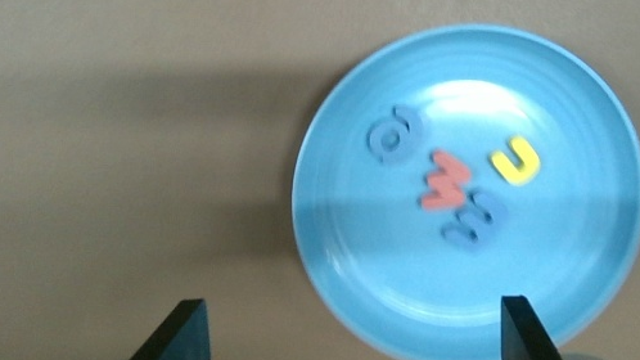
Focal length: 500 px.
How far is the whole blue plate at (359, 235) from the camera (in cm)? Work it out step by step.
Actual span ≈ 19.5 cm
Edge pixels: (303, 260), (635, 132)
Span in the image = √((635 - 303)² + (260 - 132)²) = 356 px
Distance = focal length · actual span / span in the image = 500 · 19.5 / 356 = 27.4 cm
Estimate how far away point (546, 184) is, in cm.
29.2
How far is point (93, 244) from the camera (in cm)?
29.7
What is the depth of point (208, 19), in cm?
28.1
